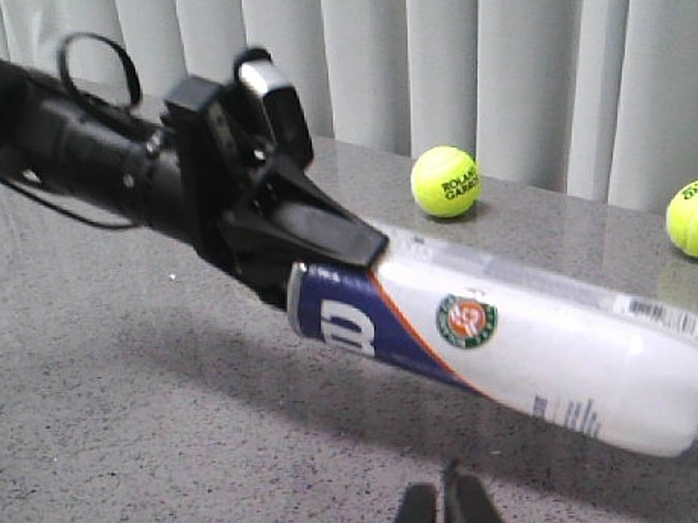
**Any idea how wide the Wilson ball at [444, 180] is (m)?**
About 0.066 m.

